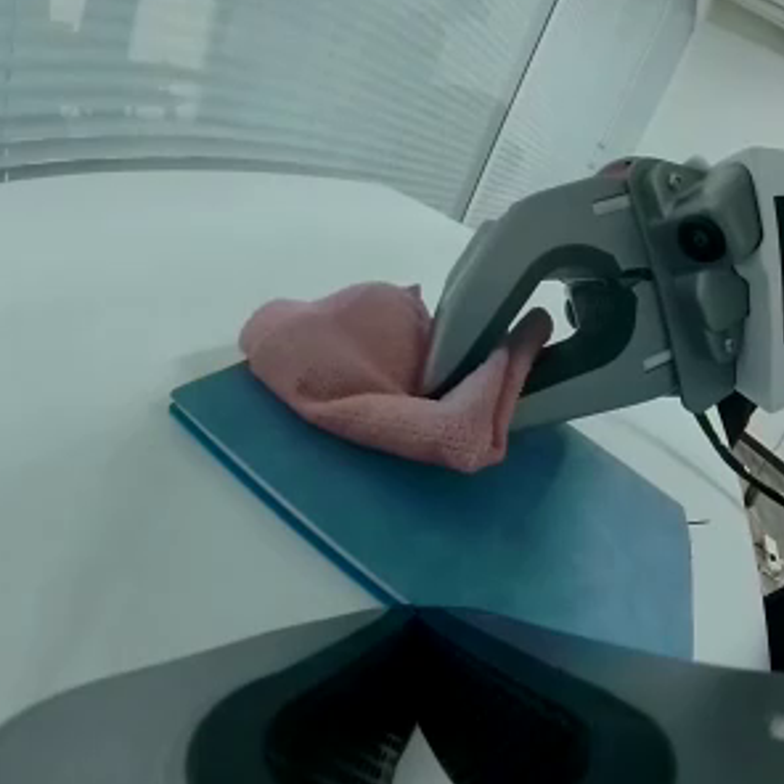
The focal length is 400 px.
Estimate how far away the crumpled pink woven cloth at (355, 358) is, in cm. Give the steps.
True span ≈ 11.0 cm
Edge pixels: (242, 328), (516, 401)
Apparent span = √((516 − 242)² + (401 − 328)²) = 284 px
Distance = focal length × true span / apparent span = 400 × 11.0 / 284 = 15.5 cm
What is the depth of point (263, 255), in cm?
26.4
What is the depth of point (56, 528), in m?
0.091
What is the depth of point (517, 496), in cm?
16.4
